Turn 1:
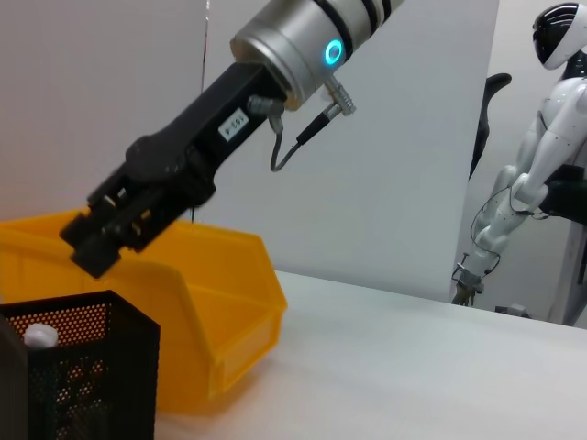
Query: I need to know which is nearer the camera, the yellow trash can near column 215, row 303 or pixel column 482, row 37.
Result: the yellow trash can near column 215, row 303
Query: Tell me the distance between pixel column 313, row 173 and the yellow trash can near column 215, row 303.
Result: 334 millimeters
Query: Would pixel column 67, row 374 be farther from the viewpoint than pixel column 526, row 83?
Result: no
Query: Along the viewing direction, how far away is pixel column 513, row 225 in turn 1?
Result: 1783 millimeters
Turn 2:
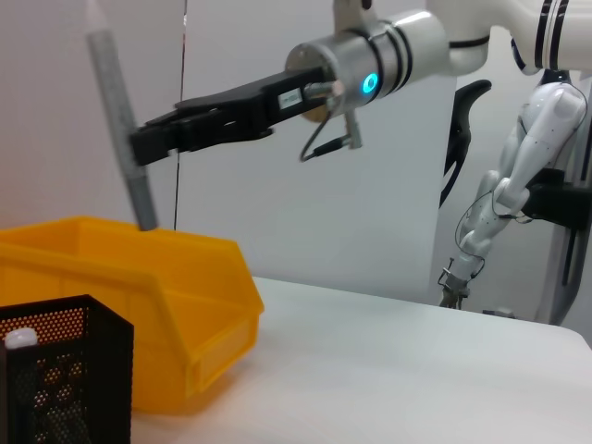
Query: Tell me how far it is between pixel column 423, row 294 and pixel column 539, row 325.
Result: 156 millimeters
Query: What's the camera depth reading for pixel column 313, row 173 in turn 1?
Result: 806 millimeters
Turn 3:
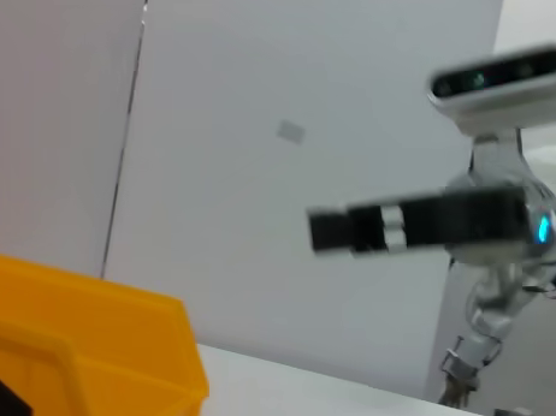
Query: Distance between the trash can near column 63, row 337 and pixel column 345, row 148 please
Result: 467 millimeters
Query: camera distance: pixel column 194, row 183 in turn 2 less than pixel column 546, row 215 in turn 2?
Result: yes
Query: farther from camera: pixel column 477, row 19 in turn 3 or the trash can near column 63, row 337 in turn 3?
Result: pixel column 477, row 19 in turn 3
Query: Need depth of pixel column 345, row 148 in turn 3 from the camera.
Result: 809 millimeters
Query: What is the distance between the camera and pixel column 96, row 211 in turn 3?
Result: 835 millimeters
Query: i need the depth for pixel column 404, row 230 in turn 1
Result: 789 millimeters
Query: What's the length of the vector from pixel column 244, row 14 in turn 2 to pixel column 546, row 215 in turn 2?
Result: 1453 millimeters
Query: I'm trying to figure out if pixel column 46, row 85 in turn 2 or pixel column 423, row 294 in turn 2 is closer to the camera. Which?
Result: pixel column 46, row 85 in turn 2
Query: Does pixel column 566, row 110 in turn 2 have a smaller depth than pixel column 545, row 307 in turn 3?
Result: yes
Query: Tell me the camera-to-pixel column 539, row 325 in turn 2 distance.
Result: 741 millimeters
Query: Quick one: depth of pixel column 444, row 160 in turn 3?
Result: 789 millimeters
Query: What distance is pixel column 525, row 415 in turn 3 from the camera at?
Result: 2198 millimeters
